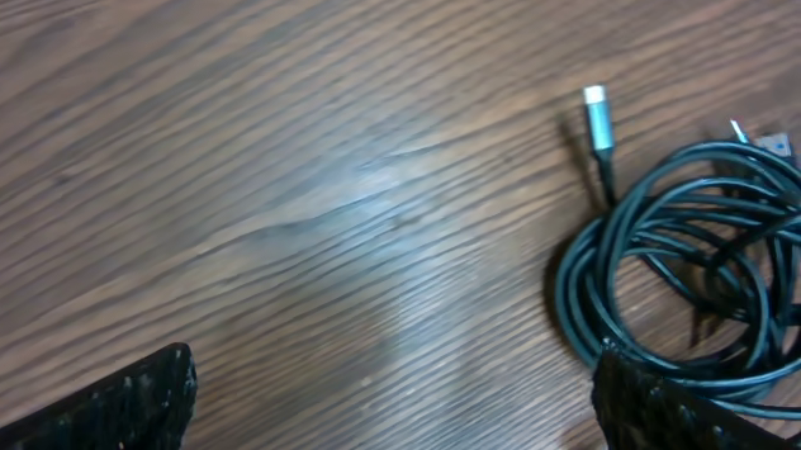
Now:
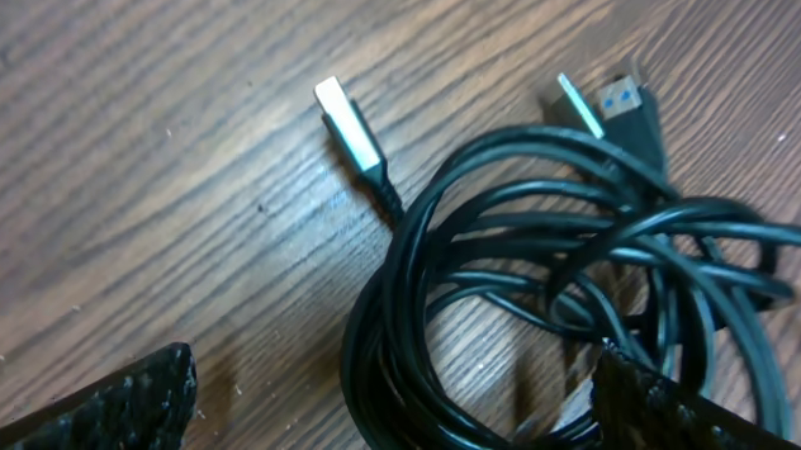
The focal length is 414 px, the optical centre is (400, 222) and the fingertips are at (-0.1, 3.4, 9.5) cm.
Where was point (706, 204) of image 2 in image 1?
out of view
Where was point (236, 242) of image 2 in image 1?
[487, 178]
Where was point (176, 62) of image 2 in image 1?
[468, 48]
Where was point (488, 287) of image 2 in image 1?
[658, 250]
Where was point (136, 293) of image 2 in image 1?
[418, 193]
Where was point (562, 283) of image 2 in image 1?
[725, 256]
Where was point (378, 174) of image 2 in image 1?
[605, 155]
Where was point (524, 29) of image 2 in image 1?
[704, 84]
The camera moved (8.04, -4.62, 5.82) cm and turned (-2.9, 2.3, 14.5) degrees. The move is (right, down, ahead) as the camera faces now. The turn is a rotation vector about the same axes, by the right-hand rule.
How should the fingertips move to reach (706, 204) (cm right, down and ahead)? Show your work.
In image 1: out of view, so can't triangulate
Estimated depth ≈ 11.5 cm
Right of the camera = (x − centre x) × depth / focal length = (706 − 400) × 11.5 / 414 = 8.5 cm
Down from the camera = (y − centre y) × depth / focal length = (204 − 222) × 11.5 / 414 = -0.5 cm
From the fingertips = (right, down, depth) − fingertips = (8.5, -0.5, 11.5) − (-0.1, 3.4, 9.5) = (8.6, -3.9, 2.0) cm
If I closed now, would that point be between the fingertips? no
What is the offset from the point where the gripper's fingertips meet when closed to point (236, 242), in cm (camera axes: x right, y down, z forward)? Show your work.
In image 1: (487, 178)
Lens distortion: small
Without the rotation = (487, 178) rotated by (2.9, -2.3, -14.5) degrees = (454, 139)
Parallax in x = 454 − 236 = 218 px
Pixels from centre = 454 − 400 = 54 px
Depth = (focal length × move right − pixels from centre × move ahead) / parallax = (414 × 8.04 − 54 × 5.82) / 218 = (3328.56 − 314.28) / 218 = 3014.28 / 218 = 13.8 cm
Right of the camera = (x − centre x) × depth / focal length = (236 − 400) × 13.8 / 414 = -5.5 cm
Down from the camera = (y − centre y) × depth / focal length = (242 − 222) × 13.8 / 414 = 0.7 cm
From the fingertips = (right, down, depth) − fingertips = (-5.5, 0.7, 13.8) − (-0.1, 3.4, 9.5) = (-5.4, -2.7, 4.3) cm
If I closed now, would that point be between the fingertips? no
